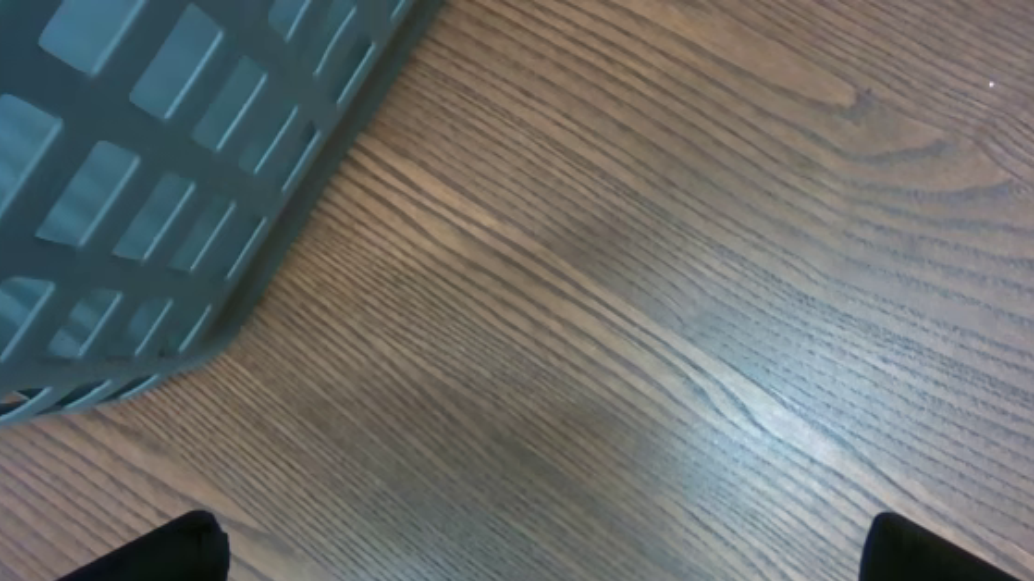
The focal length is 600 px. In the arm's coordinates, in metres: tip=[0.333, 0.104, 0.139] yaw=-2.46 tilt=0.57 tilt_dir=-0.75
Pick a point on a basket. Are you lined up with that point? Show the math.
Basket: at (154, 119)
Where the gripper would land: (566, 458)
Offset right in the picture: about -0.092 m
Offset up in the picture: about 0.088 m
Picture right, in the arm's axes = (cos(yaw), sin(yaw)) = (cos(-2.46), sin(-2.46)) = (-0.777, -0.630)
Picture up, in the arm's axes = (-sin(yaw), cos(yaw)) = (0.630, -0.777)
Move = offset right * picture right + offset up * picture up = -0.092 * (-0.777, -0.630) + 0.088 * (0.630, -0.777) = (0.127, -0.010) m
Goal = tip + move = (0.333, 0.104) + (0.127, -0.010) = (0.460, 0.094) m
Length of the move = sqrt(0.127^2 + (-0.010)^2) = 0.127 m
Lined up (within 0.02 m)? 0.127 >= 0.02, so no
